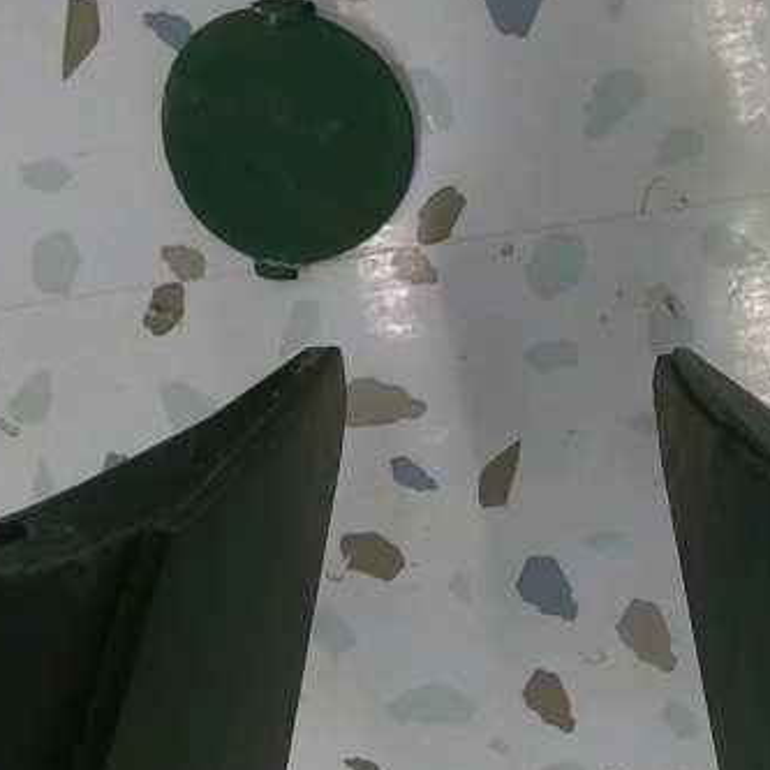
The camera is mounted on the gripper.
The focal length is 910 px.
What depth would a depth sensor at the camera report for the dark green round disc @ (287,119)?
18.3 centimeters from the camera.
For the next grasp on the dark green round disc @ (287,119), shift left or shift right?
The dark green round disc @ (287,119)? left.
